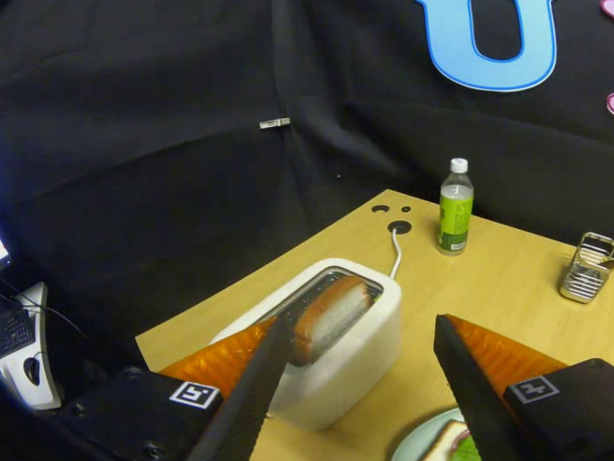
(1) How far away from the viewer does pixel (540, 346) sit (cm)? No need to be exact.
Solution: 31 centimeters.
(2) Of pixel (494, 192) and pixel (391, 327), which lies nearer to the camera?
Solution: Pixel (391, 327).
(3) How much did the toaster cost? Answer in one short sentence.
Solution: I can't tell the toaster's price from this photo.
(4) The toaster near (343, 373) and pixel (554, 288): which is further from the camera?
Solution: Pixel (554, 288).
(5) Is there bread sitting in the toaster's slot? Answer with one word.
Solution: Yes
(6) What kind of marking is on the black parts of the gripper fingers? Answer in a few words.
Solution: Black-and-white square tags
